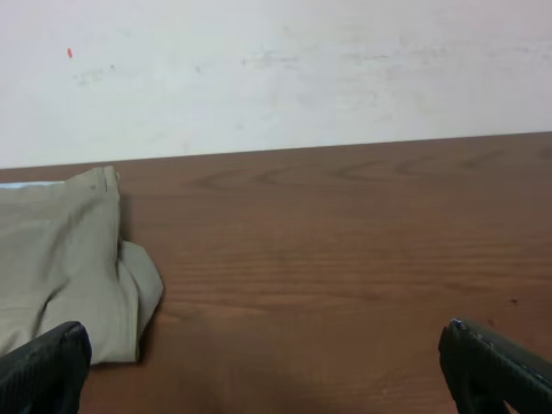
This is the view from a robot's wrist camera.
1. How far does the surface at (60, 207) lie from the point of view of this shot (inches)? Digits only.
14.7
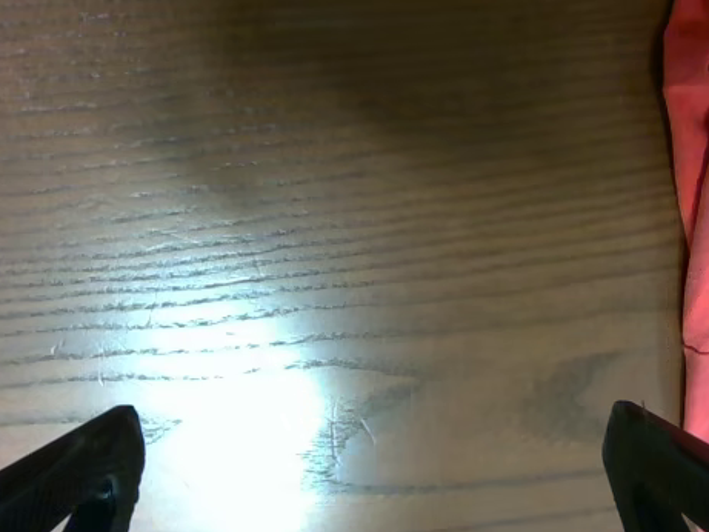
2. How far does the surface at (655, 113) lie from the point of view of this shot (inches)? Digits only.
6.3
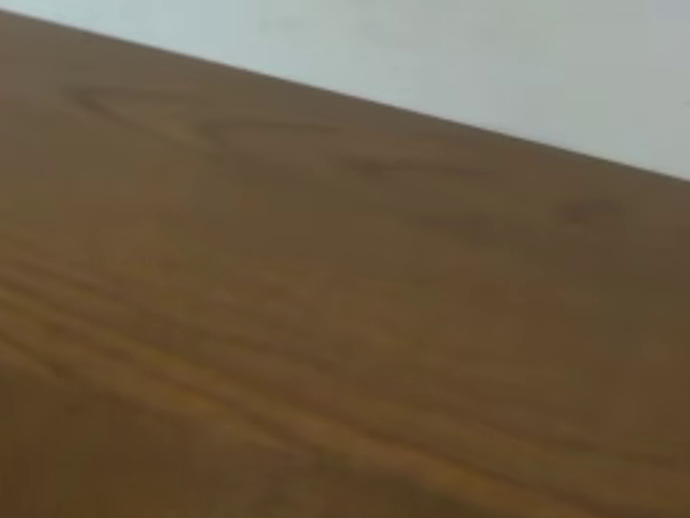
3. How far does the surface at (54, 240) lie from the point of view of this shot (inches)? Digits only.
16.8
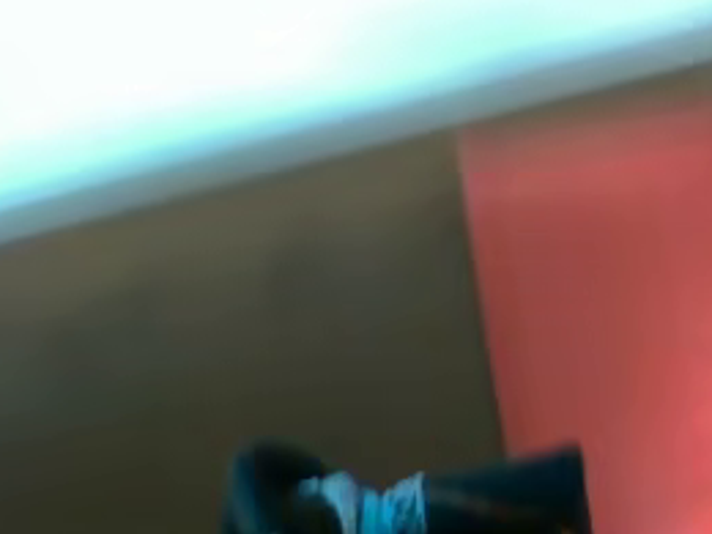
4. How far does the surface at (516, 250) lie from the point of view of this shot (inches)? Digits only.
18.7
